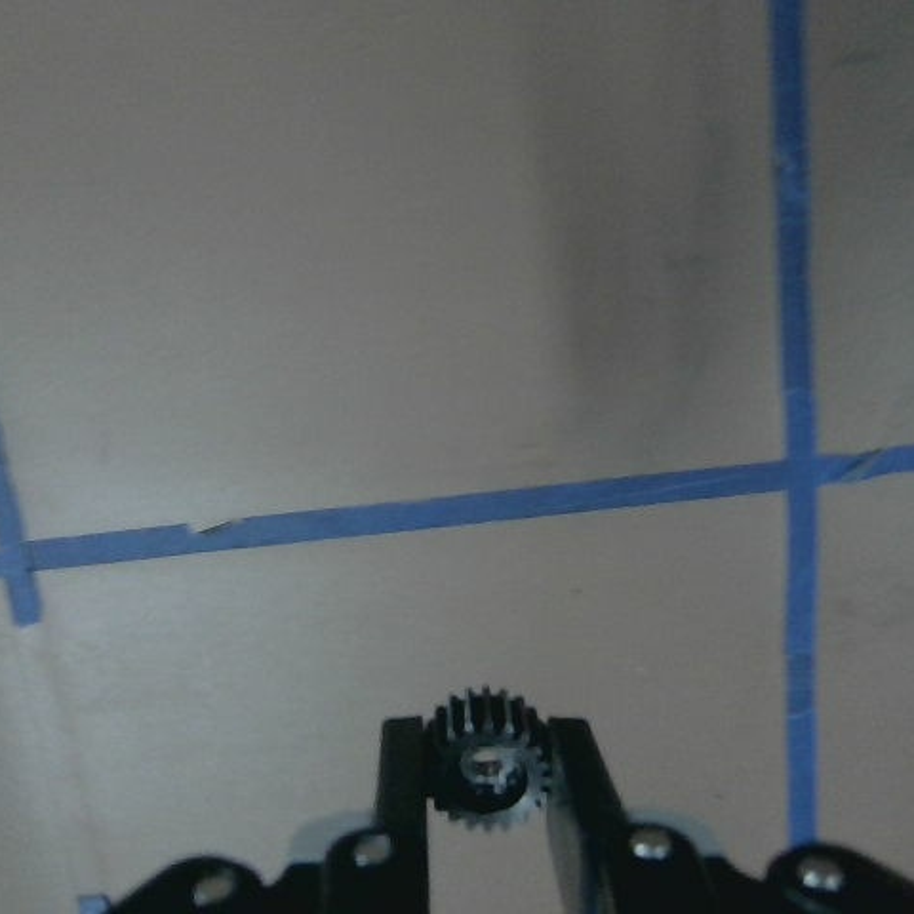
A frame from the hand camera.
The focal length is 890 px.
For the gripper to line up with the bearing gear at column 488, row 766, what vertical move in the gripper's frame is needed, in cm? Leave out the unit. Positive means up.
+1.0
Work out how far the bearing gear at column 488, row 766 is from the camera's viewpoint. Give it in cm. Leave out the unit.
14.1
